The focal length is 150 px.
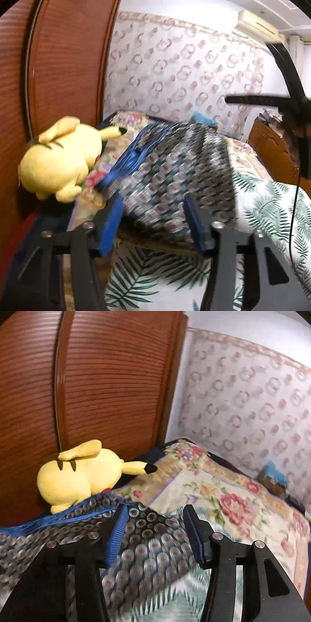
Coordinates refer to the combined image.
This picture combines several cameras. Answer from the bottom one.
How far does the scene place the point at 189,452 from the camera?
1.134m

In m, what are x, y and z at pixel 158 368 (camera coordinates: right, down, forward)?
(0.017, -0.625, 0.790)

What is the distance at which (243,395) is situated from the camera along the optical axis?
1321 millimetres

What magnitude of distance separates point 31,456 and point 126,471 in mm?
462

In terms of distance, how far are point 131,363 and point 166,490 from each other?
2.365ft

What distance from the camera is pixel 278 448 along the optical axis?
1248mm

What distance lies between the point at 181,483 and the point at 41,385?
89.0cm

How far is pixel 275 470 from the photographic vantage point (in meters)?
1.294

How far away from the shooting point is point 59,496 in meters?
0.430

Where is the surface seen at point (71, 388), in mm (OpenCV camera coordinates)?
(-354, -332, 484)

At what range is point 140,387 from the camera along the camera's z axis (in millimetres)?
781

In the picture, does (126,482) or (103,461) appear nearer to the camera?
(103,461)

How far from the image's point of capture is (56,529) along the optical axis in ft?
0.618

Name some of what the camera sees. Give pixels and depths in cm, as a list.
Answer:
- wooden wardrobe [63, 395]: 47.0 cm
- floral quilt [218, 497]: 82.7 cm

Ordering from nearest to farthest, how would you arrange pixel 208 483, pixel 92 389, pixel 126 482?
1. pixel 92 389
2. pixel 126 482
3. pixel 208 483

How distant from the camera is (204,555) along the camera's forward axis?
64mm

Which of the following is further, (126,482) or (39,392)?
(126,482)

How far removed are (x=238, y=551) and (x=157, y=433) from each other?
1124 mm
